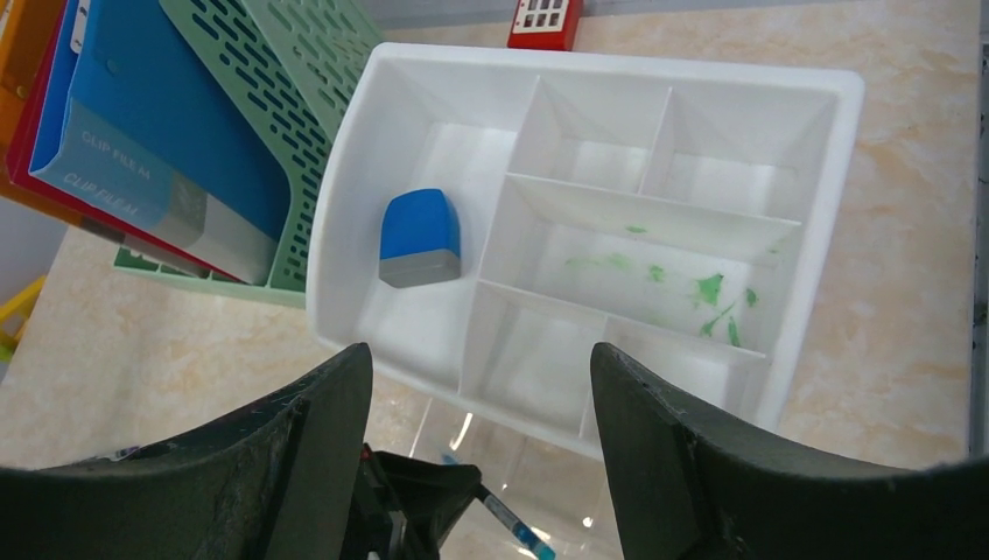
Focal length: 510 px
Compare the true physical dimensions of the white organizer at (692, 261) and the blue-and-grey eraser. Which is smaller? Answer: blue-and-grey eraser
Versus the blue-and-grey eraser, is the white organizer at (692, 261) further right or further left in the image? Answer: right
